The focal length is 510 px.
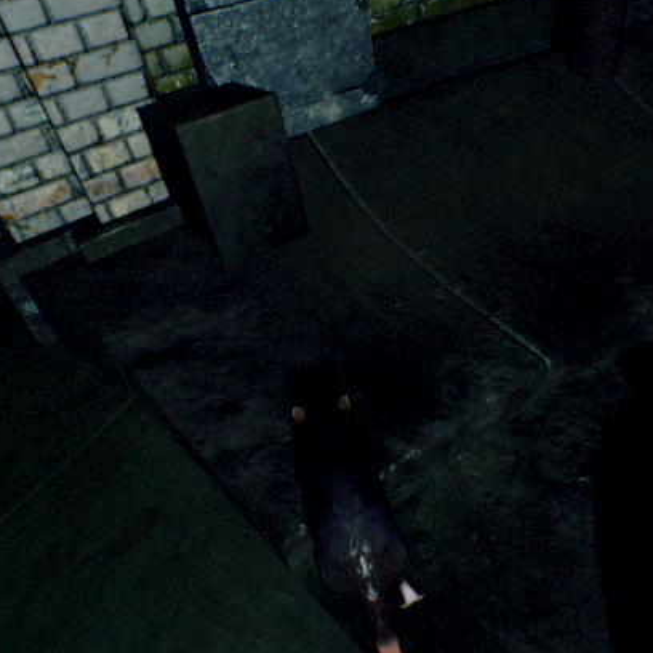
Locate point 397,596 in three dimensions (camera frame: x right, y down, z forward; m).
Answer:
(0.14, 0.52, 1.02)

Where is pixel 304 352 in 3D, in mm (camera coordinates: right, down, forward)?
(-62, 71, 1438)

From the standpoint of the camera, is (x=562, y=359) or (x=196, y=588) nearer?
(x=196, y=588)

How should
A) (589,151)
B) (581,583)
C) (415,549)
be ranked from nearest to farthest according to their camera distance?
(581,583) < (415,549) < (589,151)

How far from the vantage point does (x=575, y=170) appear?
1918 mm

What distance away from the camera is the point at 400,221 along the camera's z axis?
5.97ft

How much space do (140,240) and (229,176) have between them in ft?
1.74

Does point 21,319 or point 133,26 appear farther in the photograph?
point 21,319

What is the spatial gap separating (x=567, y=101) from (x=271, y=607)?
2173 millimetres

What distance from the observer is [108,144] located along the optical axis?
178 centimetres

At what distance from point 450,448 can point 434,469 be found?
62 mm

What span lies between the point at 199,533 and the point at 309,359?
1.68 feet

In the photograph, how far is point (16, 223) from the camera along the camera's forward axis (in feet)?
6.14

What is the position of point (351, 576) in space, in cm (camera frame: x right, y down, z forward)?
(4, 39, 81)

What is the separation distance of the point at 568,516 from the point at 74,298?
1.49 metres

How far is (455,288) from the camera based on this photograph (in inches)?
61.3

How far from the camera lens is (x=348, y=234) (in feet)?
5.86

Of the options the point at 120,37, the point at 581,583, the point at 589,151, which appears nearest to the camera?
the point at 581,583

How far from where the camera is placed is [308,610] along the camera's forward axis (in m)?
1.03

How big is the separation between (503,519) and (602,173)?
140 centimetres

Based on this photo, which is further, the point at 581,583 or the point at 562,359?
the point at 562,359

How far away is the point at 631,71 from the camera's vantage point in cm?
220

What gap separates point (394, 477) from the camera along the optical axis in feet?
3.74
